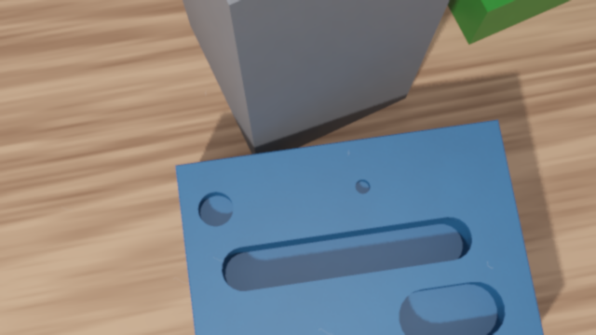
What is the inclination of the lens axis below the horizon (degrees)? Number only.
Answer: 77
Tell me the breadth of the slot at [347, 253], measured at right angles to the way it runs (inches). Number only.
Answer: 0.7
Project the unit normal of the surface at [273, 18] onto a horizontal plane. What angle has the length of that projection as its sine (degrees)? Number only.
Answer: 90
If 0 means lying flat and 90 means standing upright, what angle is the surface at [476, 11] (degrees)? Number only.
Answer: 90
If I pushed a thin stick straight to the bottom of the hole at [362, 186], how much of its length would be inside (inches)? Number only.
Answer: 0.2
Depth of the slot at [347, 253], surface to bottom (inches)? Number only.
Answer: 0.8
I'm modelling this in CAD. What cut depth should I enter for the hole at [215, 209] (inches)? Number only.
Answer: 0.4
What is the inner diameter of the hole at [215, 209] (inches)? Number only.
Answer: 0.6
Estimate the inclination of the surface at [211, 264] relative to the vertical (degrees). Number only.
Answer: 90
